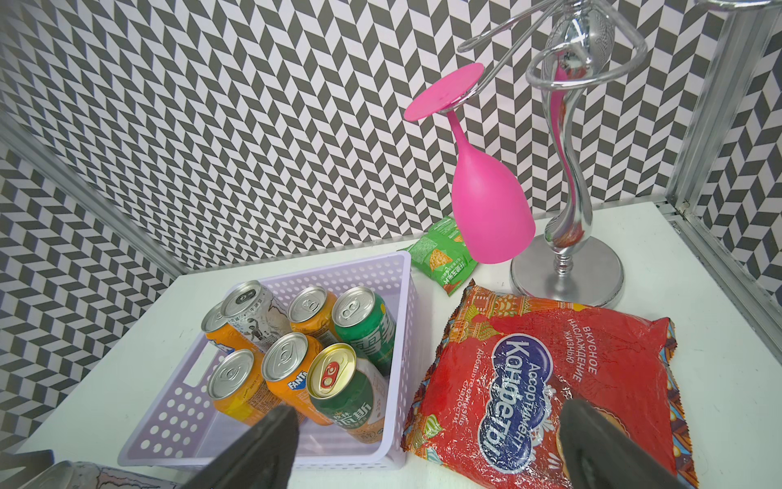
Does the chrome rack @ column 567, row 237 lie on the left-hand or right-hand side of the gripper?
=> right
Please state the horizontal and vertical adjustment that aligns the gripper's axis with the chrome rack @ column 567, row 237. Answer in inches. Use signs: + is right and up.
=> [7.3, -1.6]
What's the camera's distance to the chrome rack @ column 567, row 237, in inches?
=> 13.2
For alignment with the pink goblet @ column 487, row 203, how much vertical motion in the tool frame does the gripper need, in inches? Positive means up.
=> 0.4
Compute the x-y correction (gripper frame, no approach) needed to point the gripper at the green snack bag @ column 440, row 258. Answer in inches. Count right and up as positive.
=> [1.7, -4.7]
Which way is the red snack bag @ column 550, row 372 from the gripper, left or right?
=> right
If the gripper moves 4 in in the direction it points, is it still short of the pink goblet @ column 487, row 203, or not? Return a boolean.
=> true
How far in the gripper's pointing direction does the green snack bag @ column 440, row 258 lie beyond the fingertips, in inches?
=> 13.7
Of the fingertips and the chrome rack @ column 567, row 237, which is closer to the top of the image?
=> the chrome rack @ column 567, row 237
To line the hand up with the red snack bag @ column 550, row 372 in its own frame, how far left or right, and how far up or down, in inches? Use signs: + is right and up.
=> [5.4, -5.2]
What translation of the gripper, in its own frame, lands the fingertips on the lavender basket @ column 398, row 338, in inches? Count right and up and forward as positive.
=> [-0.7, -5.2, 7.1]
